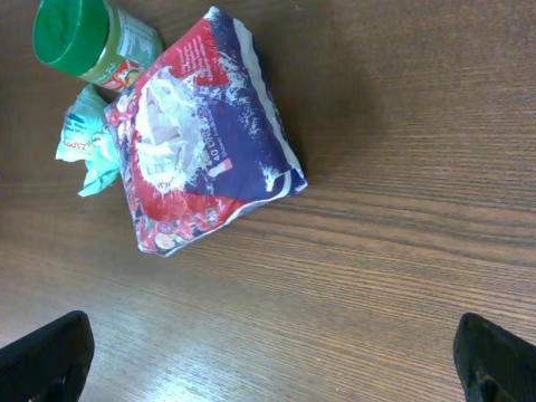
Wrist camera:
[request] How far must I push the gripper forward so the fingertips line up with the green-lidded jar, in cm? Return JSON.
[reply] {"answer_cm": 22.6}
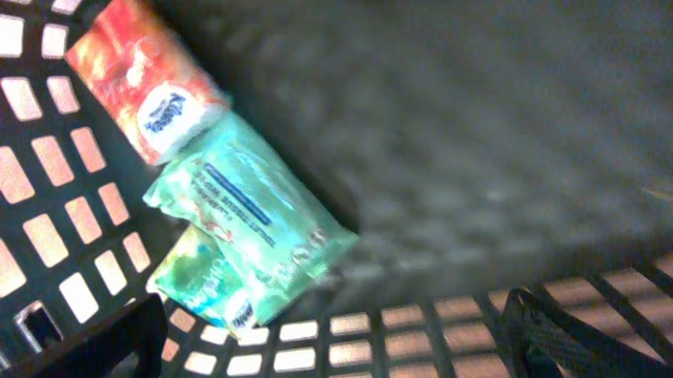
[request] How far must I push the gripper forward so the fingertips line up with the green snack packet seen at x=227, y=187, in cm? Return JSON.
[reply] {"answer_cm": 10.9}
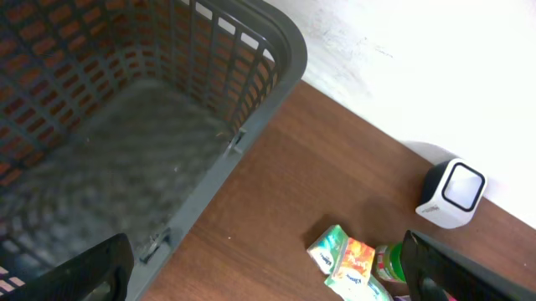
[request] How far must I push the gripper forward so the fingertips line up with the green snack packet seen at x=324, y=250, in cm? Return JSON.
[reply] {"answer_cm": 27.9}
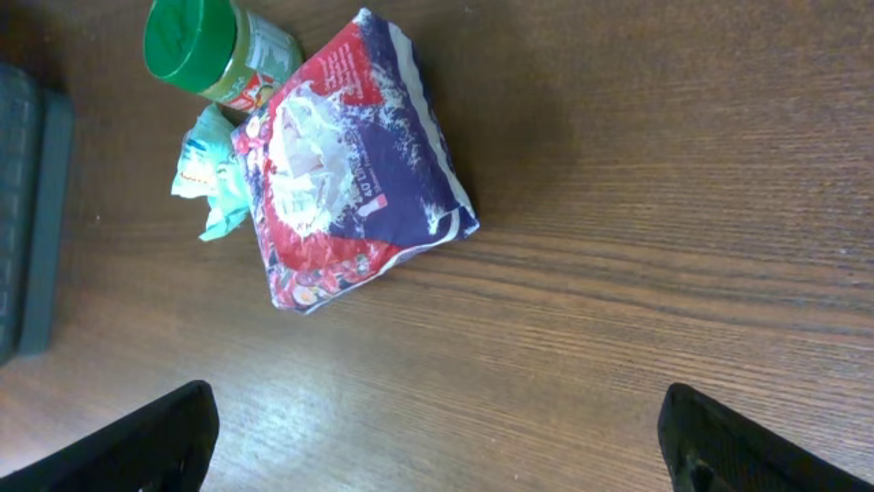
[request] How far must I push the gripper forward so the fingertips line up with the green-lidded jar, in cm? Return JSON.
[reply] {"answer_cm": 22.6}
